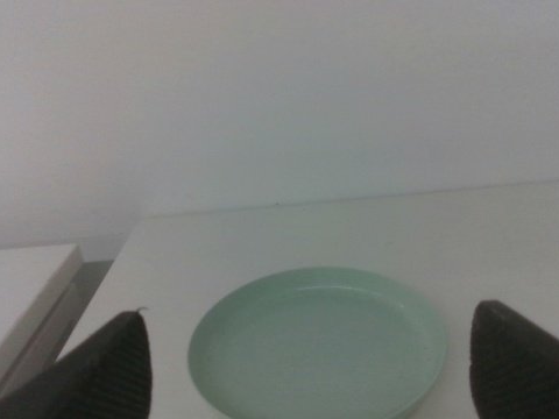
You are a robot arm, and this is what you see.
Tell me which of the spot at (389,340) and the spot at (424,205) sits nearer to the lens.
spot at (389,340)
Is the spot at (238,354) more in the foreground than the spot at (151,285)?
yes
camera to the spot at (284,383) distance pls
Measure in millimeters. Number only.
368
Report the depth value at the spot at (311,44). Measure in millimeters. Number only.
571
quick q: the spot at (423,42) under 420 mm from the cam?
no
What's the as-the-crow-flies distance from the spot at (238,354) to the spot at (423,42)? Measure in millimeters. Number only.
385
